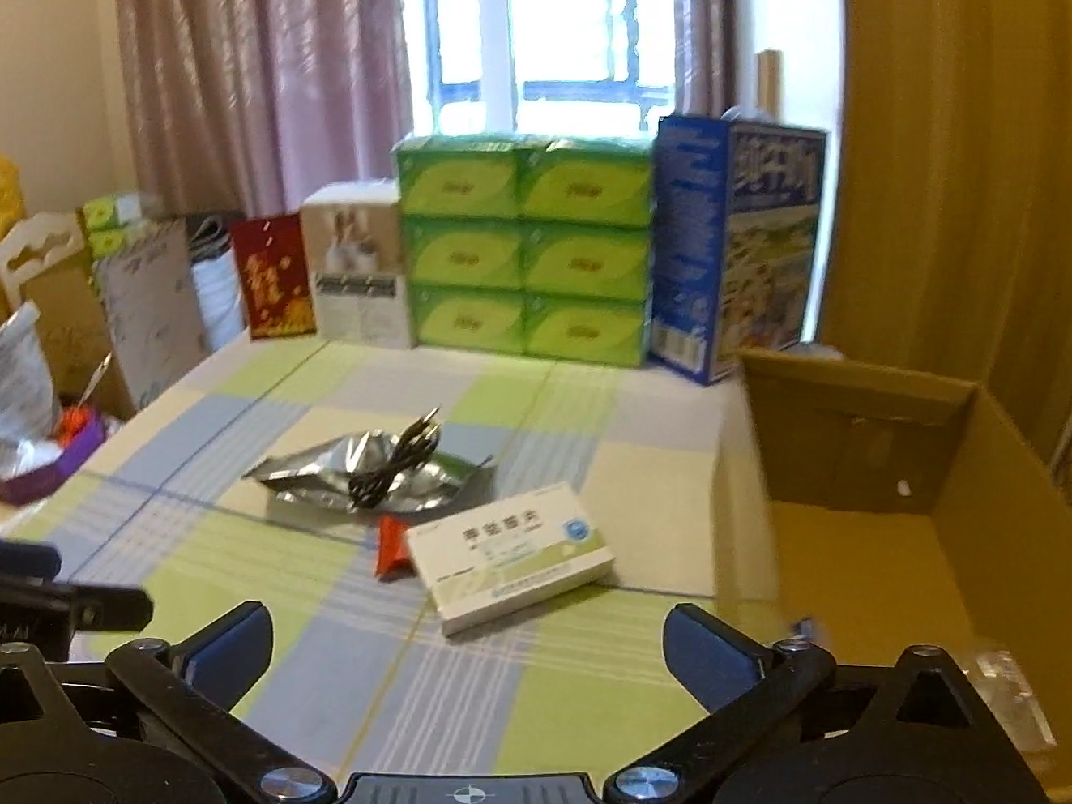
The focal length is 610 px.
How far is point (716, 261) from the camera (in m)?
0.53
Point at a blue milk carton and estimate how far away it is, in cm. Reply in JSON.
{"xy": [737, 189], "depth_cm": 49.5}
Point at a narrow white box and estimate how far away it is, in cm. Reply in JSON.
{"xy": [485, 562], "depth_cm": 38.3}
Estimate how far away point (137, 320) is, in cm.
120.9
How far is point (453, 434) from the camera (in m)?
0.56
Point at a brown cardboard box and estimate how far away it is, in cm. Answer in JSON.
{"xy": [881, 503], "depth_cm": 41.6}
